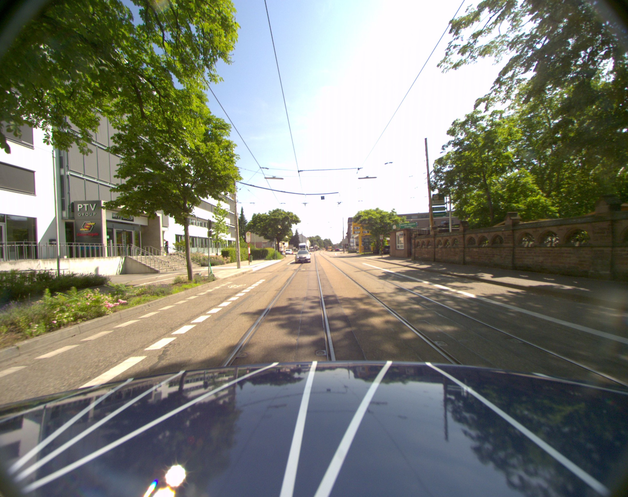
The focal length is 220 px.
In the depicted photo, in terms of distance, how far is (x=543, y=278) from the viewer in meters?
8.99

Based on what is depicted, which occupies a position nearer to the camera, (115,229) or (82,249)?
(82,249)

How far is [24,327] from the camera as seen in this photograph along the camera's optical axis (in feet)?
13.9

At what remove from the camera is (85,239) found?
51.6 ft

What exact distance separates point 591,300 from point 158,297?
43.8 feet

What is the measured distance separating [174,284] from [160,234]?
1985 centimetres

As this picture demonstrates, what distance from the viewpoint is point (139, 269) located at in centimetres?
1583

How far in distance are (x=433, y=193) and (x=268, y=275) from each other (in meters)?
13.3

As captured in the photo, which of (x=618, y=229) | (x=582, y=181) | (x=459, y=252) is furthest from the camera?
(x=582, y=181)

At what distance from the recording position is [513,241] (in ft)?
35.2

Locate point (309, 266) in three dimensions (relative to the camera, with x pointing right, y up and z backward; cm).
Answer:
(-54, -138, -1953)

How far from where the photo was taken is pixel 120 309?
6.82 m

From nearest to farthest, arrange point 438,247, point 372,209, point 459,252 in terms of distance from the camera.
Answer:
point 459,252
point 438,247
point 372,209

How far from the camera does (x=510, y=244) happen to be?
1087 cm

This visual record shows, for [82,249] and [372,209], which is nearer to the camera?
[82,249]

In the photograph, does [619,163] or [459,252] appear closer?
[619,163]

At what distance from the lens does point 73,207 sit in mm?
15638

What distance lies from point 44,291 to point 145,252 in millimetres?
14308

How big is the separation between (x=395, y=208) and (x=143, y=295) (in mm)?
40657

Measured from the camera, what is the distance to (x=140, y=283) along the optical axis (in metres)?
12.4

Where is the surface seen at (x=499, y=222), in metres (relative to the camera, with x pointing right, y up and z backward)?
(12.16, 1.88, -14.56)

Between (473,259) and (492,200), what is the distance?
242 inches

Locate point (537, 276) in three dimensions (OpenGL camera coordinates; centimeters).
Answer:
(957, -110, -952)
